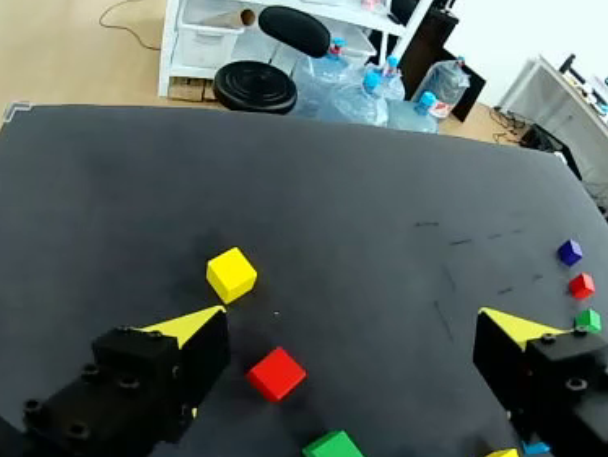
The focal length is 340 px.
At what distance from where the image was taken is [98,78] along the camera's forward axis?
1418mm

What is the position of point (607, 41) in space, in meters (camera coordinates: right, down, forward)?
(2.600, -1.565, 1.736)

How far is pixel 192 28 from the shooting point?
1.214 meters

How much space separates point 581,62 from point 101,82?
3.564 metres

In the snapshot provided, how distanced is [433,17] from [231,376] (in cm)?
191.6

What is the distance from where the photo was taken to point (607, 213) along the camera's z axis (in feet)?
6.677

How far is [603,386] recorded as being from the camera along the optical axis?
4.9 cm

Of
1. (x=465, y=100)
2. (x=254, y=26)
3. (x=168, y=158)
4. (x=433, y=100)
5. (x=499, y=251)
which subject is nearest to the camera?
(x=168, y=158)

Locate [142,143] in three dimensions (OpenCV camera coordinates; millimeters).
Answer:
(-185, -88, 346)

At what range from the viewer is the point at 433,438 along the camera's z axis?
0.256 m

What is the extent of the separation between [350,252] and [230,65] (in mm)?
1046

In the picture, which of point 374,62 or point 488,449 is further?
point 374,62

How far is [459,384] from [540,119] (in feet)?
10.846

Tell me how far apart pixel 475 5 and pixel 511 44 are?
0.506 meters

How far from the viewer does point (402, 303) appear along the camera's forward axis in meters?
0.335

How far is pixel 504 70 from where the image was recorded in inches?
84.89

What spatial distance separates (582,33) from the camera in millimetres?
1738

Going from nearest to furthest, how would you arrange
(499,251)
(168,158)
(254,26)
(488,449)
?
(488,449) → (168,158) → (499,251) → (254,26)

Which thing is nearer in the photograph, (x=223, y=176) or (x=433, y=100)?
(x=223, y=176)

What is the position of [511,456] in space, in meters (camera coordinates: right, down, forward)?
(0.180, 0.224, 0.224)

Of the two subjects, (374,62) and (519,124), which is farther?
(519,124)

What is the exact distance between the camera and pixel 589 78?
2.015 meters
